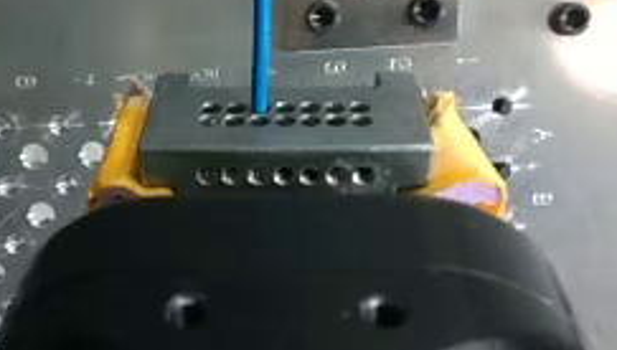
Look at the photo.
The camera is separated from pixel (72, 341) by 3 inches.
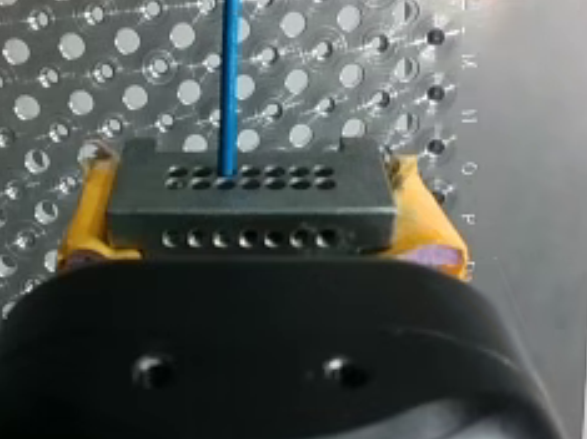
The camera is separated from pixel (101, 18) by 10 inches.
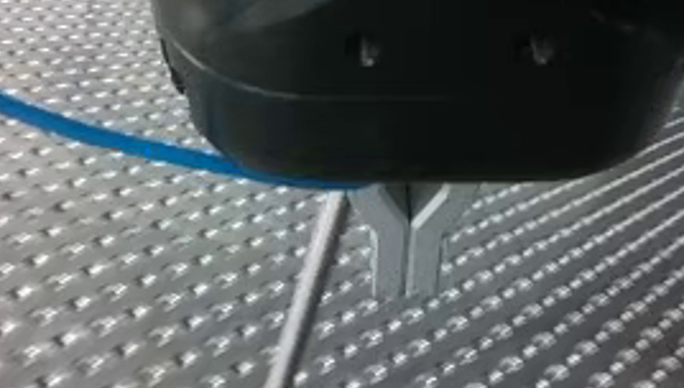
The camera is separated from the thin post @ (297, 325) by 9 inches.
